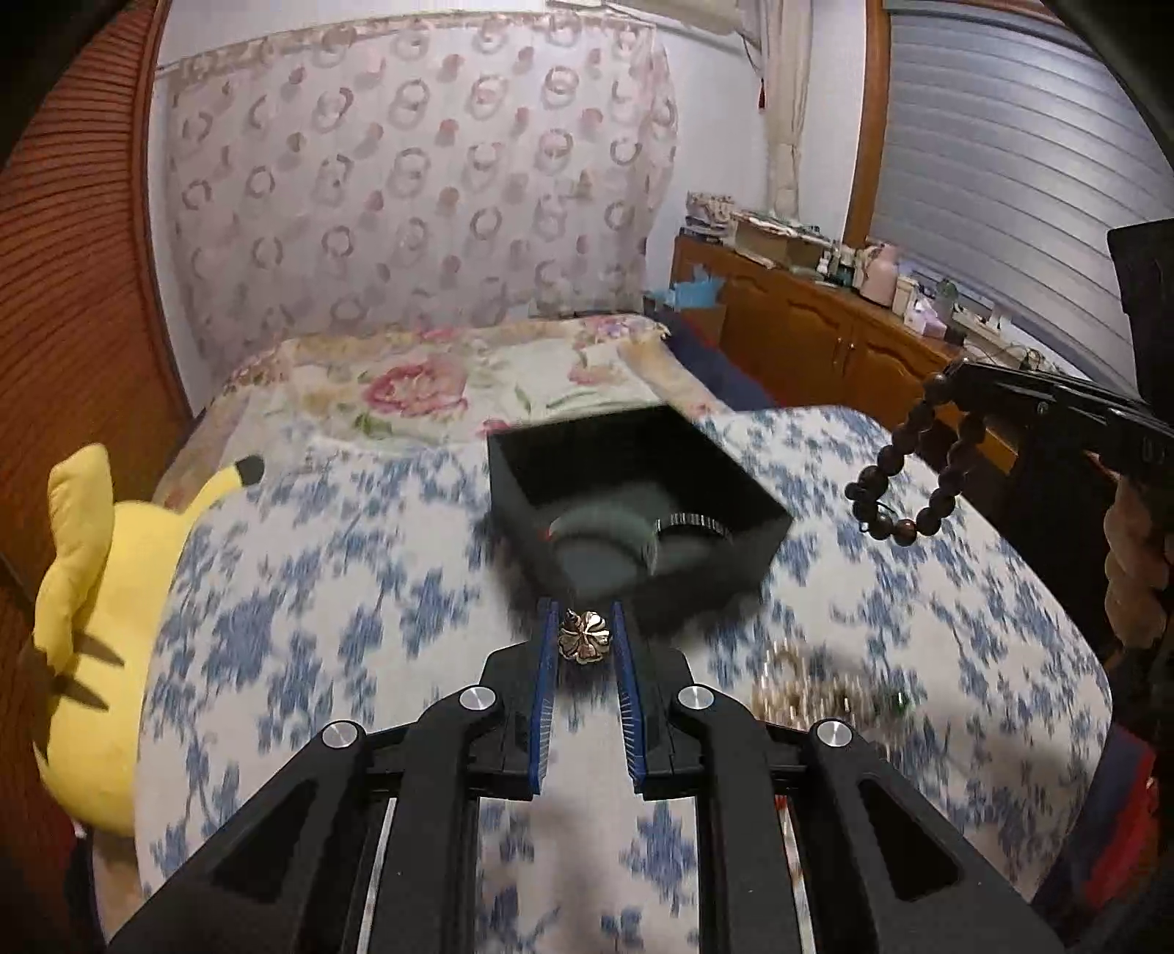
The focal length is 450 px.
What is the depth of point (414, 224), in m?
1.54
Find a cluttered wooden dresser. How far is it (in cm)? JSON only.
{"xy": [843, 330], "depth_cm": 130.0}
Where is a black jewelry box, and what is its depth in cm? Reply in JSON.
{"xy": [742, 547], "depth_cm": 20.9}
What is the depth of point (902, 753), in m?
0.17
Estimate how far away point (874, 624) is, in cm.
23.5
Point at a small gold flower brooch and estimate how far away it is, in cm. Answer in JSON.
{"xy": [585, 637], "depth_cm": 12.5}
